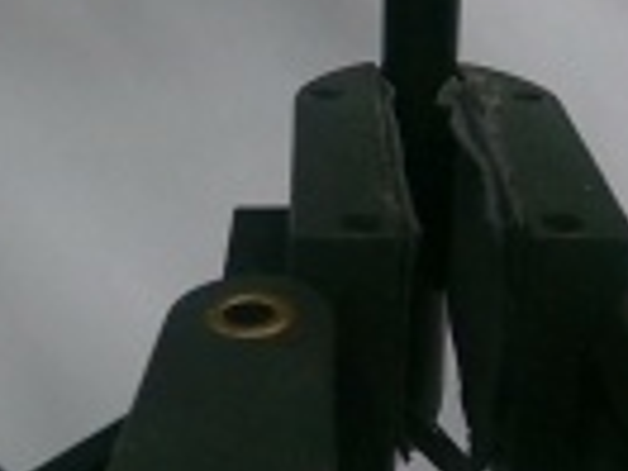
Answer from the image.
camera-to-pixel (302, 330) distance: 69 mm
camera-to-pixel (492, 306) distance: 78 mm
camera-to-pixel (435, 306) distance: 93 mm
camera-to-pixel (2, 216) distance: 160 mm
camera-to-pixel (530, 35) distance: 195 mm
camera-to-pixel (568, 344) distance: 75 mm
